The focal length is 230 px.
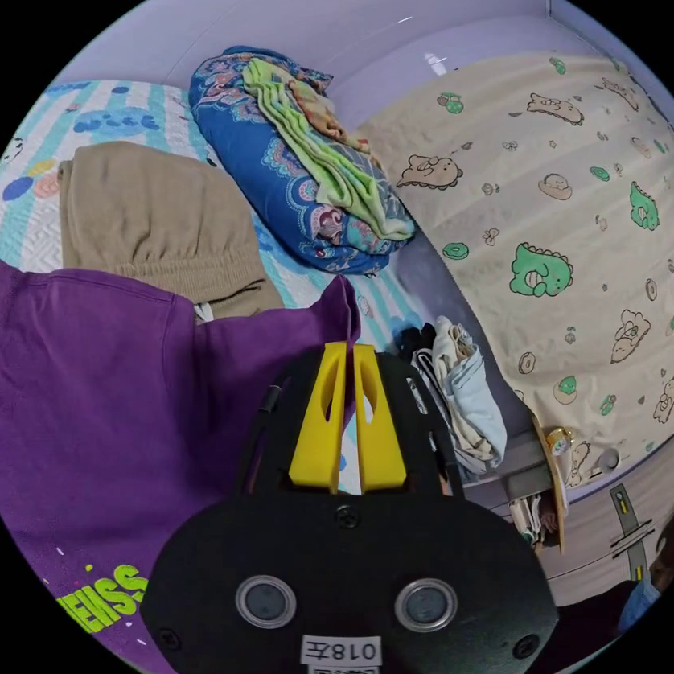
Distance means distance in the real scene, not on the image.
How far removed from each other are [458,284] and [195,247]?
67.0 cm

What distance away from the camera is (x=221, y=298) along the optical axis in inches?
9.37

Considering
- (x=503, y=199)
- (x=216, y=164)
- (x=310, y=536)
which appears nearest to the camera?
(x=310, y=536)

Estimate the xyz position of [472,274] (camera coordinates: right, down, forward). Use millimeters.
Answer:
(407, -192, 593)

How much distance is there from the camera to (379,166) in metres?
0.65

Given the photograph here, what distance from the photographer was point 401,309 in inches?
30.40

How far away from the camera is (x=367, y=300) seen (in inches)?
24.95

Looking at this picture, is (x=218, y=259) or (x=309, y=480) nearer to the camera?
(x=309, y=480)

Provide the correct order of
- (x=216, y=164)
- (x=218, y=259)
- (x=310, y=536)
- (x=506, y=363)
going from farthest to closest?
(x=506, y=363), (x=216, y=164), (x=218, y=259), (x=310, y=536)

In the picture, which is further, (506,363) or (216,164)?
(506,363)

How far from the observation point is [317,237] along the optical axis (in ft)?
1.29

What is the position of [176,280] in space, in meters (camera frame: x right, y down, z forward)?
(-0.160, -0.056, 0.190)

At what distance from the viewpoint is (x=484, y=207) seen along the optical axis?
0.53m

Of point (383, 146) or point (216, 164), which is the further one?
point (383, 146)

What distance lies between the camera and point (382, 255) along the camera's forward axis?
71.0 centimetres

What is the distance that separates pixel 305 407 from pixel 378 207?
0.46 metres

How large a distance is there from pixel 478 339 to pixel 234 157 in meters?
0.88

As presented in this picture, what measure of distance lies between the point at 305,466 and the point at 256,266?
0.819ft

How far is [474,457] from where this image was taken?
0.43 m

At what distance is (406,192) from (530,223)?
1.382 ft

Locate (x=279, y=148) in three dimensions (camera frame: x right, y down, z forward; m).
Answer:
(-0.128, -0.394, 0.371)

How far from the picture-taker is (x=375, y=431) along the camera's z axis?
74mm

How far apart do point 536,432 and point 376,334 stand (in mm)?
713
